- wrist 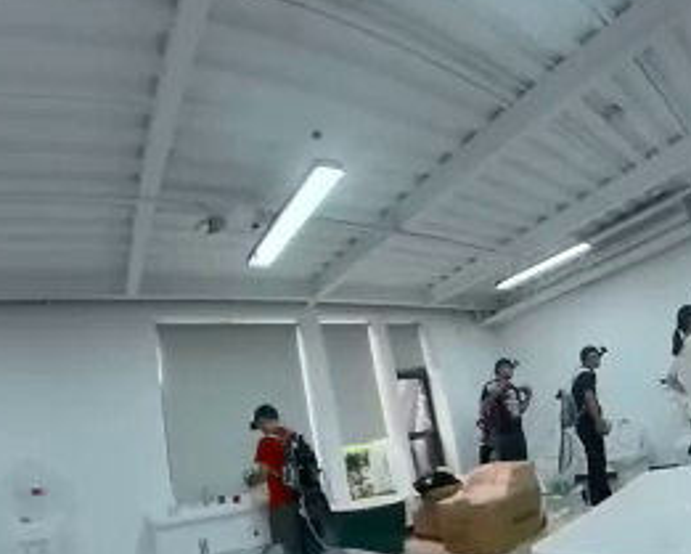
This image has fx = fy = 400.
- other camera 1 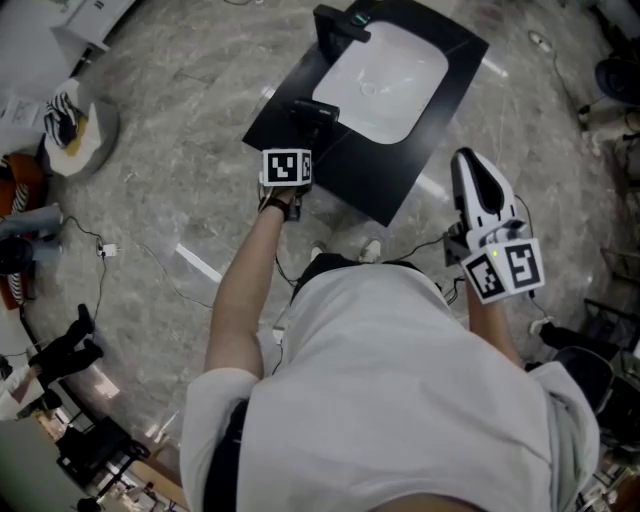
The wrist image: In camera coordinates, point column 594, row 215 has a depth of 11.4 feet.
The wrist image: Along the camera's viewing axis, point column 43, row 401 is 8.3 feet out.
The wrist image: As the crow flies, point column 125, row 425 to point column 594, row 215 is 14.9 feet.
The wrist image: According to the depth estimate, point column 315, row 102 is 6.9 feet from the camera.
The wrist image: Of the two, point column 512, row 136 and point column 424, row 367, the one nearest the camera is point column 512, row 136.
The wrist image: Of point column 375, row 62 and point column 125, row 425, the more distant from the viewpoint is point column 125, row 425.
